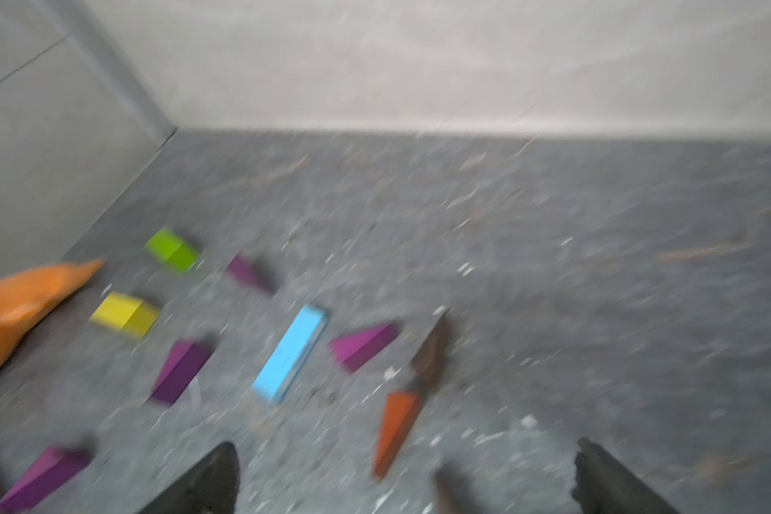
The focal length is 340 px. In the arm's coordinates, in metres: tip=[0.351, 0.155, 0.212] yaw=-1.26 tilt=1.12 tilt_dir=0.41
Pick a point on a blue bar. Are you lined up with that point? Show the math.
Blue bar: pixel (281, 369)
Spot straight below the gripper: (468, 510)
Gap right in the image: about -0.171 m
Gap up in the image: about 0.106 m
Image right, in the arm's axes = (cos(yaw), sin(yaw)) = (cos(-1.26), sin(-1.26)) = (0.306, -0.952)
Image up, in the arm's axes = (-sin(yaw), cos(yaw)) = (0.952, 0.306)
Move = gap right * image right + gap up * image up = -0.171 * (0.306, -0.952) + 0.106 * (0.952, 0.306) = (0.049, 0.195) m
New position = tip + move = (0.351, 0.155) + (0.049, 0.195) = (0.400, 0.350) m
Distance to move = sqrt(0.049^2 + 0.195^2) = 0.201 m
Lined up (within 0.02 m)? 0.201 >= 0.02, so no
